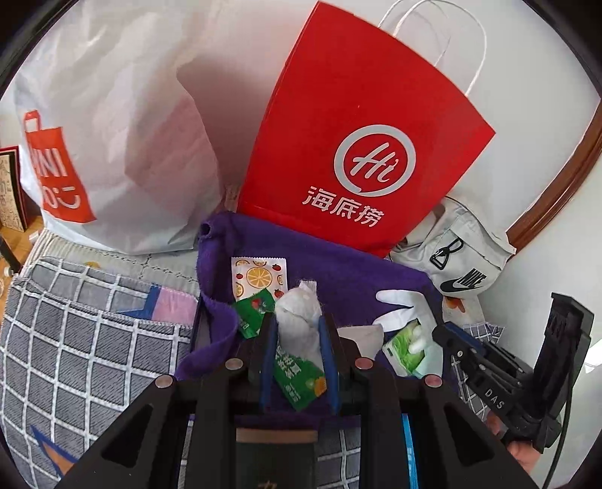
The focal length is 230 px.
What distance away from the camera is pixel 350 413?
0.204 feet

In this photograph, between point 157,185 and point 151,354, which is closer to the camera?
point 157,185

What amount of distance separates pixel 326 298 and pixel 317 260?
4.9 centimetres

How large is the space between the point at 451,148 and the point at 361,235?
15.8cm

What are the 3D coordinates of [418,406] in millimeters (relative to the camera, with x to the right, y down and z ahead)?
(39, 47, 56)

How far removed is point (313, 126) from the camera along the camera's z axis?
0.577 feet

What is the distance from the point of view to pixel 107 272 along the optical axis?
7.15 inches

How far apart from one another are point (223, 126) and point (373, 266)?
0.283 m

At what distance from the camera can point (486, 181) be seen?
13.72 inches

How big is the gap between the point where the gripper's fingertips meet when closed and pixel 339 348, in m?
0.049

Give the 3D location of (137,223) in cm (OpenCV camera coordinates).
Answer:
(-13.6, -3.2, 16.2)

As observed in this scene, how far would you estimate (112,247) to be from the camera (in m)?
0.177

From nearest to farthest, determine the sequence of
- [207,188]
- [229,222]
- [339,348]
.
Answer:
[339,348], [207,188], [229,222]

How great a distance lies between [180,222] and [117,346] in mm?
136

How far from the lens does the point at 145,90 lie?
0.253 ft

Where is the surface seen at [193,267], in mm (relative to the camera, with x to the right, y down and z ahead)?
(-114, 7, 236)

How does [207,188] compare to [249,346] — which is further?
[207,188]

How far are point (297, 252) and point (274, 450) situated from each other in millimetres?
216

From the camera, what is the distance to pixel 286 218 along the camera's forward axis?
267mm

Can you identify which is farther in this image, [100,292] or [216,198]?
[216,198]

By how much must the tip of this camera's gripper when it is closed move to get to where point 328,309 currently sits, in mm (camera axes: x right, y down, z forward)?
(37, 23, 140)

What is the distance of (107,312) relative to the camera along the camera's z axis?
16.4cm

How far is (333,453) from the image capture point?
17.5 cm

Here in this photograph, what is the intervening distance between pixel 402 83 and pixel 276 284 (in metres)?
0.238

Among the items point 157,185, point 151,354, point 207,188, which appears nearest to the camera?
point 157,185

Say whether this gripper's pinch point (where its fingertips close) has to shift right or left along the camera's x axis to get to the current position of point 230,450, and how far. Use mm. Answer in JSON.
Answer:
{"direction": "left", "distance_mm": 16}

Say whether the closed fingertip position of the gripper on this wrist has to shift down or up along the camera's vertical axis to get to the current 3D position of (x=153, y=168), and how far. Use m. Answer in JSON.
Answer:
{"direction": "up", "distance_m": 0.098}
